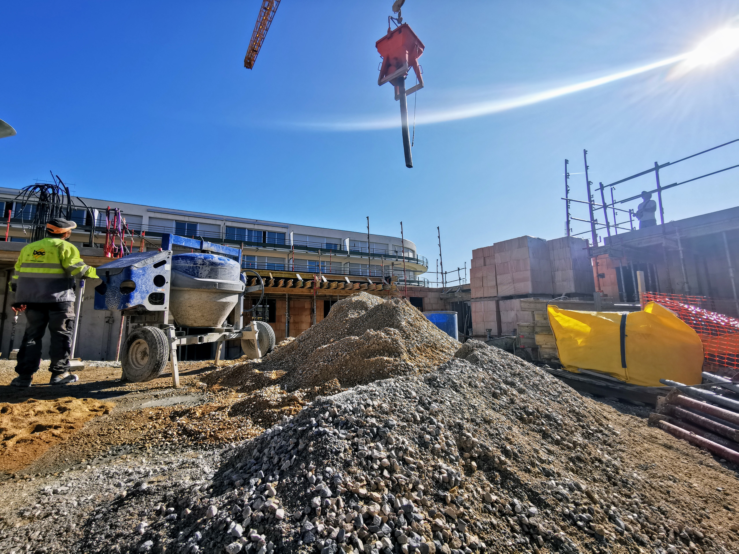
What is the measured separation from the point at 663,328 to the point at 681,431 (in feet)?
8.23

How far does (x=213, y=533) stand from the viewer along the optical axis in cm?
176

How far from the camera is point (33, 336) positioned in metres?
4.89

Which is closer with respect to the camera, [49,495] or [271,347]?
[49,495]

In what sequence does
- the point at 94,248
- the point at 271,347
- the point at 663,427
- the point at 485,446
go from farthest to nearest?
the point at 94,248
the point at 271,347
the point at 663,427
the point at 485,446

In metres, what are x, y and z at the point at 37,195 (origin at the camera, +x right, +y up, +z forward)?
(-11.12, 2.74, 11.50)

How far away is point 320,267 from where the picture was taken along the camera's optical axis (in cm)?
1889

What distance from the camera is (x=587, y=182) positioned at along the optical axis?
1346cm

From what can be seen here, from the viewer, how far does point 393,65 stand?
677 centimetres

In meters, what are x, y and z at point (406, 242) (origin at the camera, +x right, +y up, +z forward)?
(4.99, 4.66, 46.78)

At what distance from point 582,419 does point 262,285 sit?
5882 millimetres

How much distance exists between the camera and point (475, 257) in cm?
1384

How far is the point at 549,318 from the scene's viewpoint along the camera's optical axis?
7.84 metres

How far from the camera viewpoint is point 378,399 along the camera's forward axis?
117 inches

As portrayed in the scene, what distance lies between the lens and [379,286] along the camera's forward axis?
17.3 meters

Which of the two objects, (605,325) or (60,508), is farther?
(605,325)

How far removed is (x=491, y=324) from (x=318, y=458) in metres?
11.7

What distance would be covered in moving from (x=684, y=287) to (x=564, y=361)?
272 inches

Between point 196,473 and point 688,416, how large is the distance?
6036 mm

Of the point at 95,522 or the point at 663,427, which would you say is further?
the point at 663,427

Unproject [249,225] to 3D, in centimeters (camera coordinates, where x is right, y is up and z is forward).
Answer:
(-1210, 515, 3453)

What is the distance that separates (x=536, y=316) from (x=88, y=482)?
904 centimetres

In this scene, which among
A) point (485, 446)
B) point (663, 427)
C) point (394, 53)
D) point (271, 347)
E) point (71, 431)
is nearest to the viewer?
point (485, 446)
